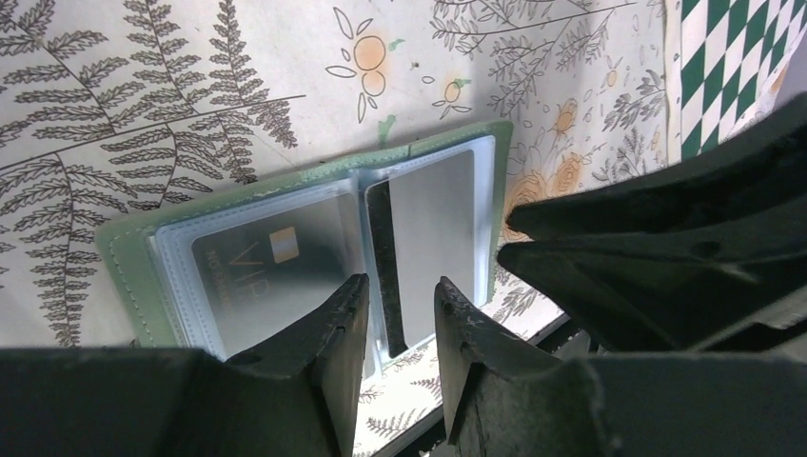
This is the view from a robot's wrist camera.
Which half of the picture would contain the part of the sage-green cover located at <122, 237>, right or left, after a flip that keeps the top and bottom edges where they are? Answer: right
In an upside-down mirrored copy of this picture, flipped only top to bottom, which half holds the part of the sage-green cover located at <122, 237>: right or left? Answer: left
